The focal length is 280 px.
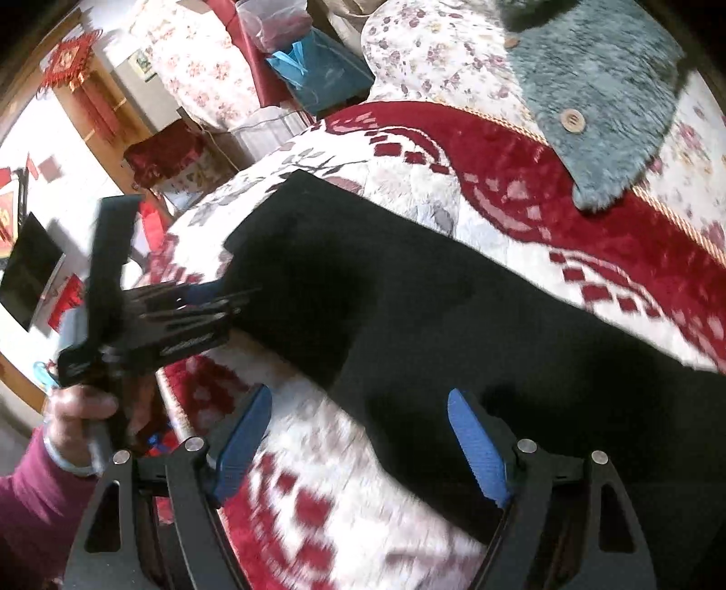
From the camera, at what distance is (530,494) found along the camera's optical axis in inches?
1.97

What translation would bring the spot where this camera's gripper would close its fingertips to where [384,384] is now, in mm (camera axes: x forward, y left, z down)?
(43, -15, 9)

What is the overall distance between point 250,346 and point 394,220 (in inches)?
6.79

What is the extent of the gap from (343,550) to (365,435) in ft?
0.262

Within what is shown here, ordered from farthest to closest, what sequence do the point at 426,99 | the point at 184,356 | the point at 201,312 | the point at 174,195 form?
the point at 174,195 > the point at 426,99 > the point at 201,312 > the point at 184,356

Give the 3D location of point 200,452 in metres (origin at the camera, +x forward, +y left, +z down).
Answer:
(0.066, 0.048, 0.042)

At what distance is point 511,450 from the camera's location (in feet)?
0.227

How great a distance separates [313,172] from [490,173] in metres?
0.203

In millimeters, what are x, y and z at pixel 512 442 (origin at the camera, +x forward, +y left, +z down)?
(72, -49, 42)

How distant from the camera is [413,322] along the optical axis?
0.186m

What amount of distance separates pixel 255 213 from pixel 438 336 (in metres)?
0.216

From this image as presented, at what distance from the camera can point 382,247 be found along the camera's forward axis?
0.728 feet

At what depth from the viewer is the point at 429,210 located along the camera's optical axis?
10.12 inches

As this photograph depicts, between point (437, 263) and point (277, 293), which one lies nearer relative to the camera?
point (437, 263)

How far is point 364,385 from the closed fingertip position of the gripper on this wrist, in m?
0.053

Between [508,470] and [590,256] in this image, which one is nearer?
[508,470]

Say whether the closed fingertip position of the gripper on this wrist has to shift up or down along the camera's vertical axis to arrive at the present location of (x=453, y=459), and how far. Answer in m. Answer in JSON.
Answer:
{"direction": "down", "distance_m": 0.043}

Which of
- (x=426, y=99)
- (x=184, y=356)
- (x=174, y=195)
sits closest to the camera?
(x=184, y=356)

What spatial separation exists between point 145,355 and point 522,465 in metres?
0.179

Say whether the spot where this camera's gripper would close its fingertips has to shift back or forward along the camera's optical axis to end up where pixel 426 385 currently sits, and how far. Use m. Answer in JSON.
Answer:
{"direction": "forward", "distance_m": 0.030}

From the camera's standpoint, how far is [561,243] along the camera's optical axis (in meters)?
0.215

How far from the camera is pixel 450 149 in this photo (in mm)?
273

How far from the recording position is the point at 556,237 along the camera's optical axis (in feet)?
0.719

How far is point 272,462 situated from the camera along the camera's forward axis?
7.32 inches

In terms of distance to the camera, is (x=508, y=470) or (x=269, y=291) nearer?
(x=508, y=470)

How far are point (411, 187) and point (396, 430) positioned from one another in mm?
227

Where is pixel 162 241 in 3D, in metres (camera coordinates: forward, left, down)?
(0.376, 0.336, -0.122)
